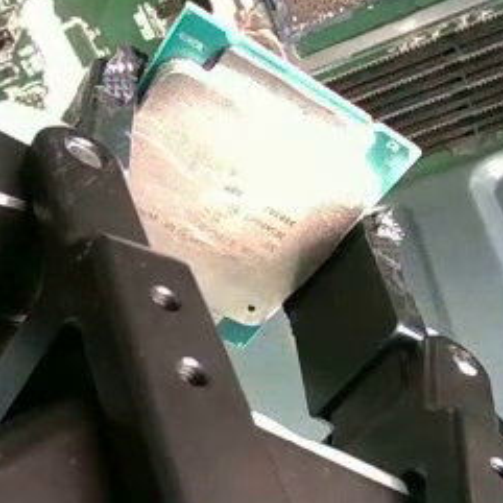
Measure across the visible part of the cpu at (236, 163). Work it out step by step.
Actual span ≈ 4.6 cm
Edge pixels: (143, 76), (330, 251)
Span in the image = sqrt((330 - 143)^2 + (251 - 76)^2) = 256 px
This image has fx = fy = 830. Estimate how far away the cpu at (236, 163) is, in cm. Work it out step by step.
Depth = focal length * actual span / span in the image = 830 * 4.6 / 256 = 14.9 cm
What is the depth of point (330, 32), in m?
0.254
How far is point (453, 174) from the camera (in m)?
0.285
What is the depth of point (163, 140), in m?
0.142
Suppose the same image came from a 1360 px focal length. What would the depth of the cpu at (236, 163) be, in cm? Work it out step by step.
Depth = focal length * actual span / span in the image = 1360 * 4.6 / 256 = 24.4 cm
